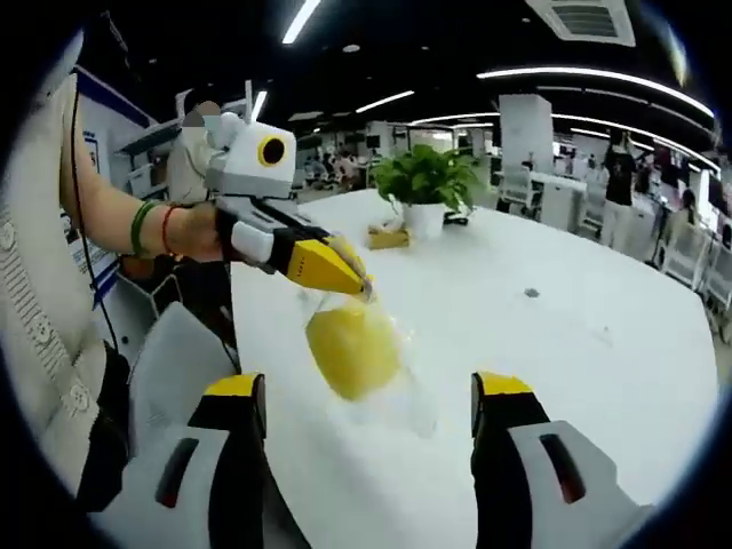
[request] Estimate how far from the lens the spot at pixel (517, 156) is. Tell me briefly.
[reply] The range from the camera to the spot at pixel (517, 156) is 3888 mm.
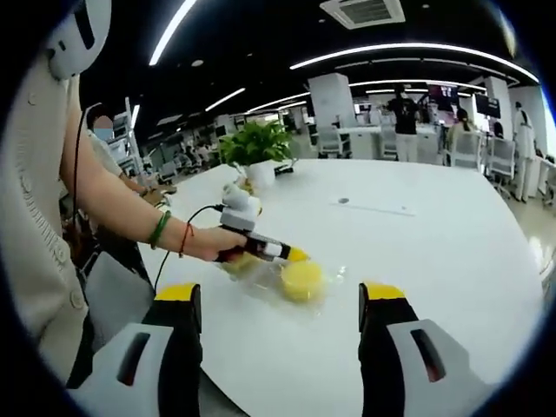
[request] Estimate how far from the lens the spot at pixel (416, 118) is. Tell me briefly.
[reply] The range from the camera to the spot at pixel (416, 118) is 1898 mm.
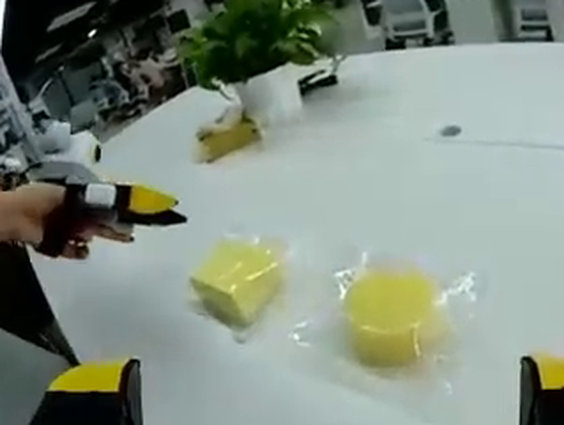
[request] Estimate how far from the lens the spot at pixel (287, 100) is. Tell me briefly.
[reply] The range from the camera to the spot at pixel (287, 100) is 840 mm.
